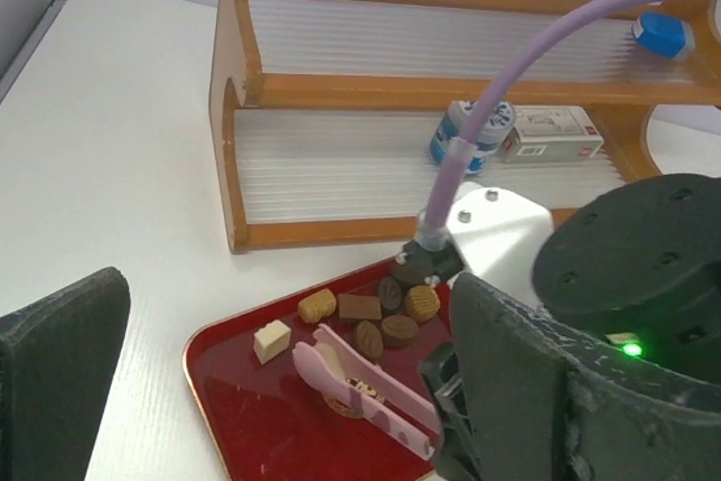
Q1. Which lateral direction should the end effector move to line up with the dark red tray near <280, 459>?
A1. Left

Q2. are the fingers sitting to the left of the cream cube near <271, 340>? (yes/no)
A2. No

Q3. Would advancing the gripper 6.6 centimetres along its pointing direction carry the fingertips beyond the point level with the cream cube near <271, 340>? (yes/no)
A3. No

